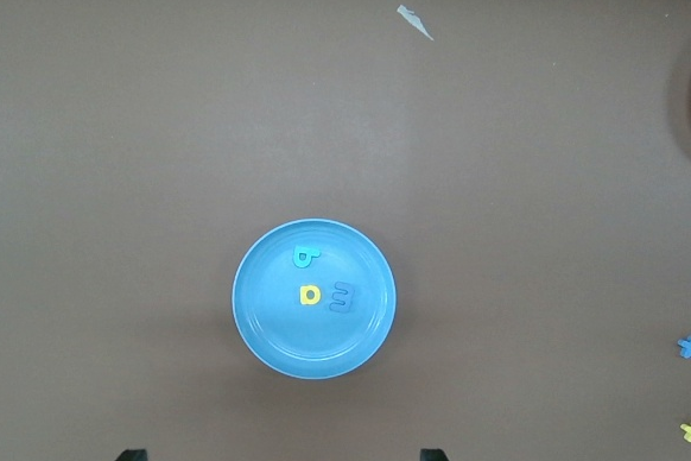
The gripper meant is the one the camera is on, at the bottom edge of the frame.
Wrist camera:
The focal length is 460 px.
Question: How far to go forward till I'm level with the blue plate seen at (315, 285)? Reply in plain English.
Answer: I'd say 41.0 cm.

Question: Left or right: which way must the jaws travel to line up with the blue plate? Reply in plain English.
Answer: Should be right.

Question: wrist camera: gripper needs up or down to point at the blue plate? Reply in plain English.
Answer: Looks like up.

